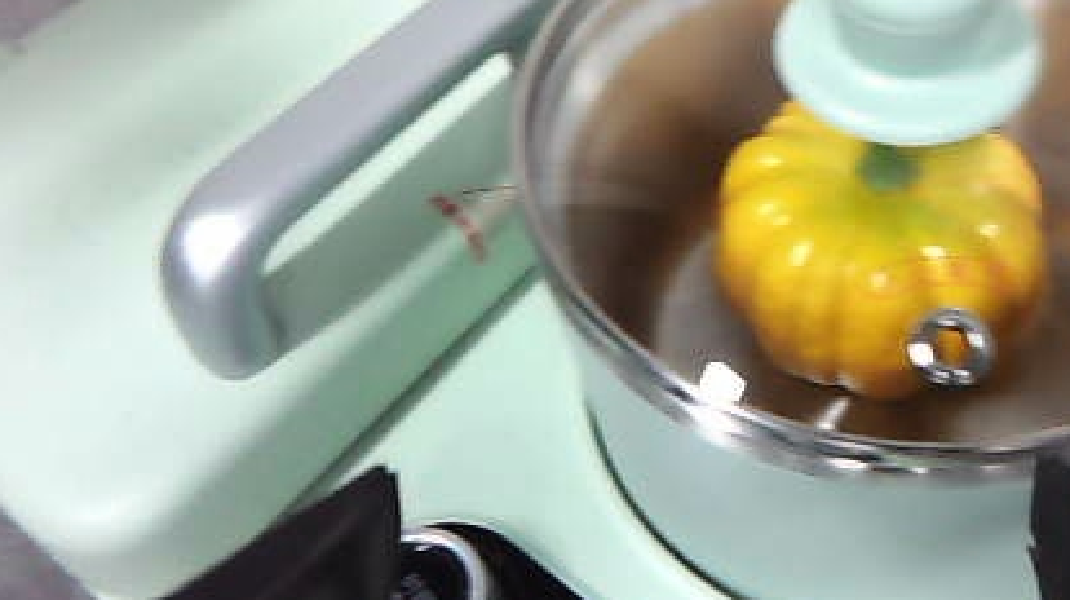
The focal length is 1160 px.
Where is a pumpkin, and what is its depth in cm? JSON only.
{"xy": [854, 236], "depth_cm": 26.5}
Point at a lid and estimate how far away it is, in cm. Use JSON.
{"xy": [962, 192], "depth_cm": 27.0}
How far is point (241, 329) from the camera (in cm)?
26.1
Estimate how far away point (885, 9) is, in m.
0.199
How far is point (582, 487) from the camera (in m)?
0.284
